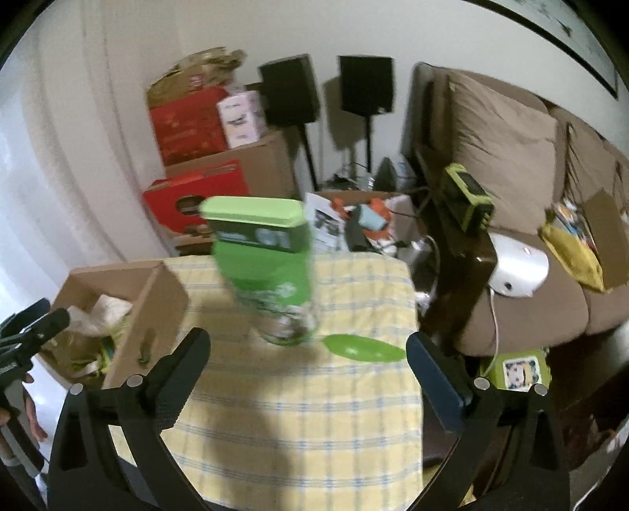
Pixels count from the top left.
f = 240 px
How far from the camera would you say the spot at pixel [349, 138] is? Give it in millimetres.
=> 949 mm
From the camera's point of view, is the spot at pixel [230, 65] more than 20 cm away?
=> yes
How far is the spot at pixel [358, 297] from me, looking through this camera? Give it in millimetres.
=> 339 mm
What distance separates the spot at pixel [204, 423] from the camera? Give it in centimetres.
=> 23.1 cm
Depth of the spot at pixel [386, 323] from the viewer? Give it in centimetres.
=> 30.0 cm
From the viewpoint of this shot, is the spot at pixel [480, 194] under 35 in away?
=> yes
